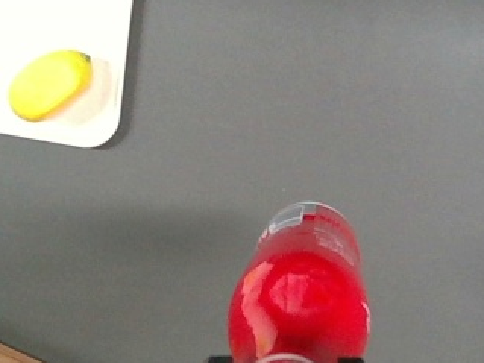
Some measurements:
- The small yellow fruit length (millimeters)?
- 81 mm
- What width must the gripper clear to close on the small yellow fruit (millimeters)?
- 46 mm
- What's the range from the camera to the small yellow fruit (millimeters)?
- 524 mm
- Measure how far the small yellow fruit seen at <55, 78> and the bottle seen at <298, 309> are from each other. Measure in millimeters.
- 437 mm
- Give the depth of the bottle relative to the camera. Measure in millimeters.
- 177 mm
